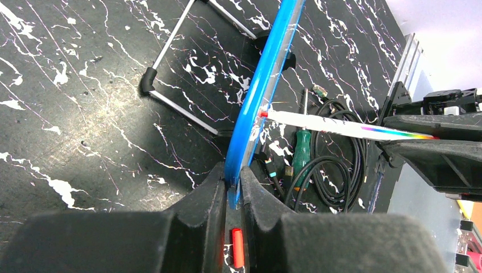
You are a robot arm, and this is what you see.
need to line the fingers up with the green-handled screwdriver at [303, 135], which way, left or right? right
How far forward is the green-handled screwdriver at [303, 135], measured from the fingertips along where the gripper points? ~15.1 centimetres
